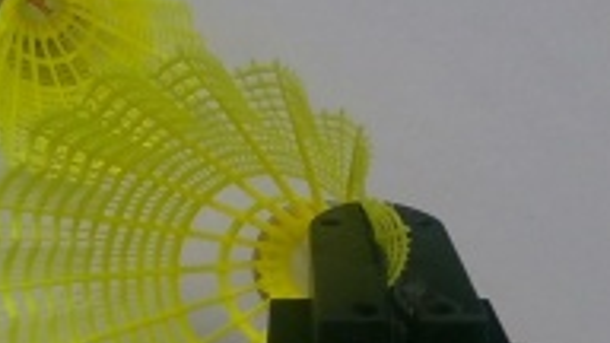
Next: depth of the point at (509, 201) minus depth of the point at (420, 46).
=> -5.6 centimetres
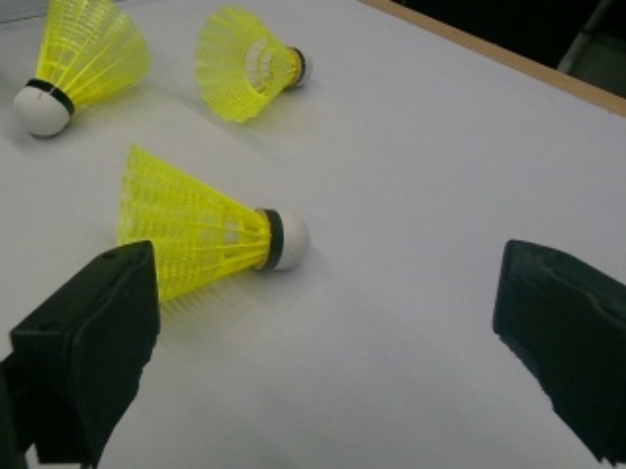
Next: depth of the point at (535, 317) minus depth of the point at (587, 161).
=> -22.3 centimetres
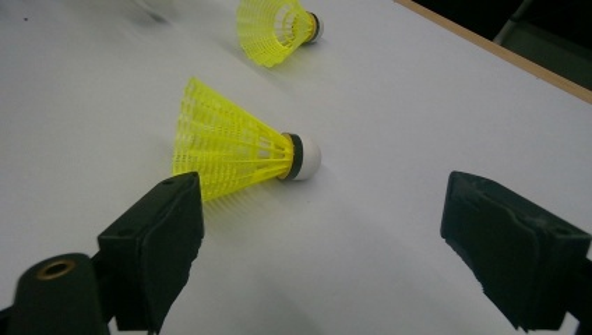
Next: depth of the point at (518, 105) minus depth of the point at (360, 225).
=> 12.1 centimetres
